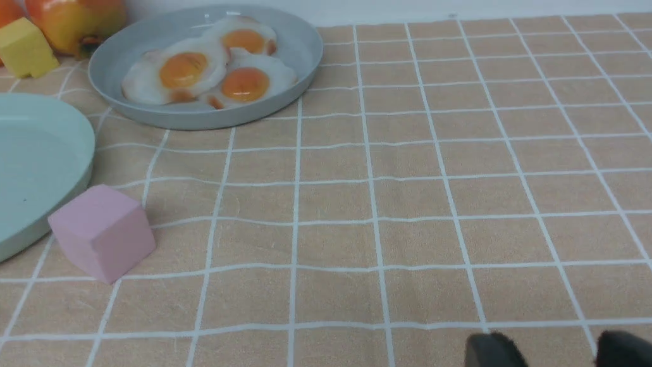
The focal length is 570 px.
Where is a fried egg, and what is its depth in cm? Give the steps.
Position in the image: (176, 71)
Opposite edges: (122, 91), (229, 56)
Apparent size = sqrt((229 - 122)**2 + (91 - 56)**2) = 113 px
True size ~ 9.0 cm
Distance from the camera = focal length * true size / apparent size = 570 * 9.0 / 113 = 45.4 cm
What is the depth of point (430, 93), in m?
0.443
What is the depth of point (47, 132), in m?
0.417
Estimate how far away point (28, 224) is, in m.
0.321
